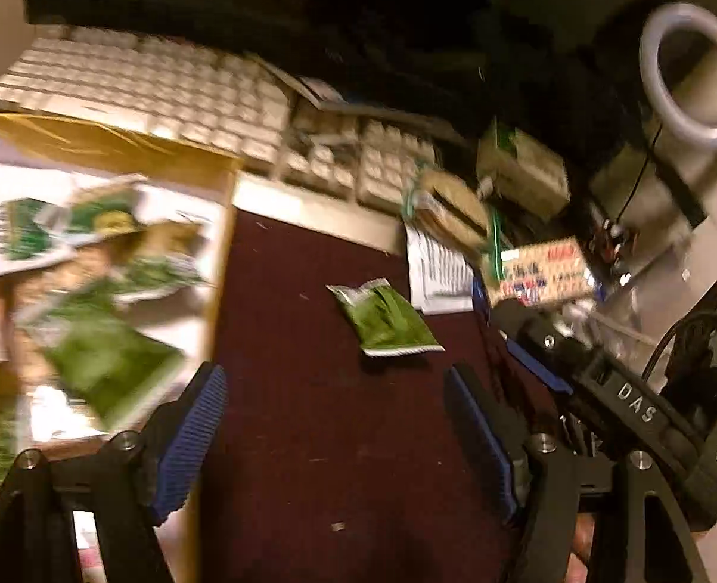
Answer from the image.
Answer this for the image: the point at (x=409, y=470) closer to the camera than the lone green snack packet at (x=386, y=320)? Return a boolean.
true
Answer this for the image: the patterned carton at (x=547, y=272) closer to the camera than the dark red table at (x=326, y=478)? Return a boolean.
false
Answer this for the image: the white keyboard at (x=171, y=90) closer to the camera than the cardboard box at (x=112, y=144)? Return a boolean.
false
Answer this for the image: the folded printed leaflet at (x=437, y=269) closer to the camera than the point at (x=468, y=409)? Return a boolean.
false
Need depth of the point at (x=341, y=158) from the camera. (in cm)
~27.7cm
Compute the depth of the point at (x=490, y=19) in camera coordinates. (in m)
~0.246m
